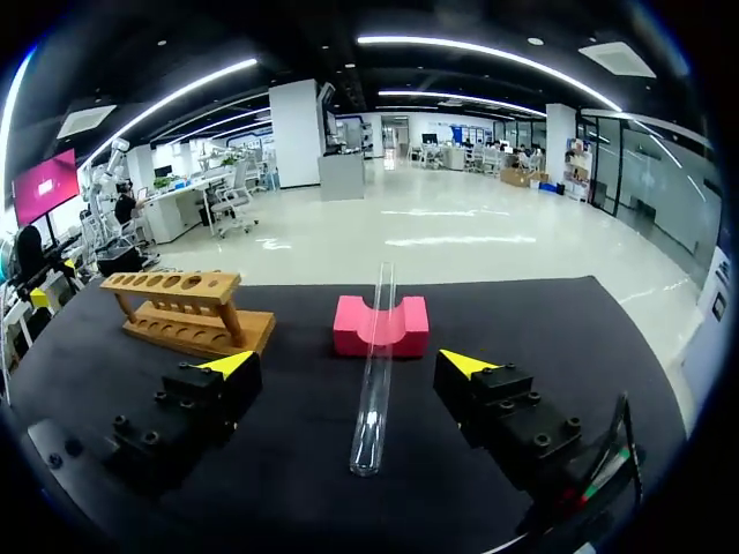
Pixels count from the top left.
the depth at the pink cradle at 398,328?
It's about 0.7 feet away.
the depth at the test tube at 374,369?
It's about 0.6 feet away.
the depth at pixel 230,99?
It's about 12.7 feet away.
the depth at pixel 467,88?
It's about 13.1 feet away.
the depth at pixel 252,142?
It's about 15.8 feet away.
